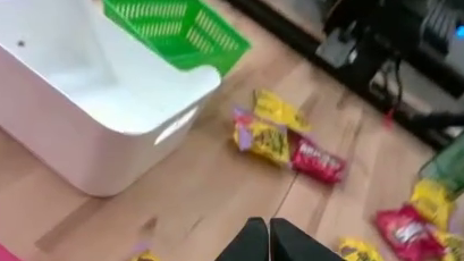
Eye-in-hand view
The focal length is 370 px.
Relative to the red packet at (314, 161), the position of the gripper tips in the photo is lower.
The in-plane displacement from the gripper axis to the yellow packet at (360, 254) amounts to 4.4 inches to the right and 5.7 inches down.
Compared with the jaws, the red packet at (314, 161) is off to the right.
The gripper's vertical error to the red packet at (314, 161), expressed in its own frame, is 3.2 inches down.
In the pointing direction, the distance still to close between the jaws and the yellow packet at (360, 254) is 8.4 inches.
